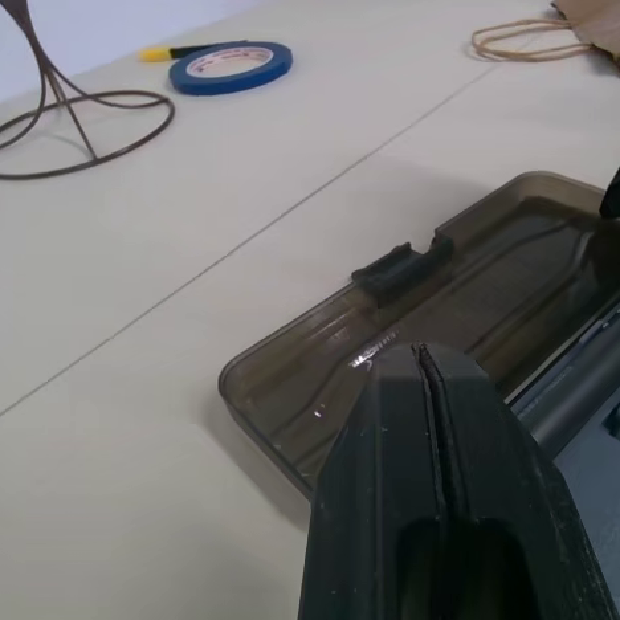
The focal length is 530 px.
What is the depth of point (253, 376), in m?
0.211
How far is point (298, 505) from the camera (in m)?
0.170
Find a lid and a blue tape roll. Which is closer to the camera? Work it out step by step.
Lid: pixel (522, 268), depth ≈ 24.5 cm
Blue tape roll: pixel (199, 73), depth ≈ 48.8 cm
Comparison: 24.5 < 48.8
Closer to the camera: lid
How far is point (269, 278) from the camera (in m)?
0.261
